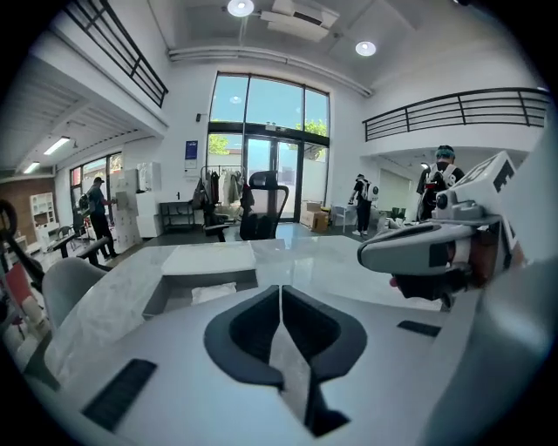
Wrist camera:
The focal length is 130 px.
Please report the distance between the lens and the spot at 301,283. 0.36 m
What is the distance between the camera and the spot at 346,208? 3.16 m
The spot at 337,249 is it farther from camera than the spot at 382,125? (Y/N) N
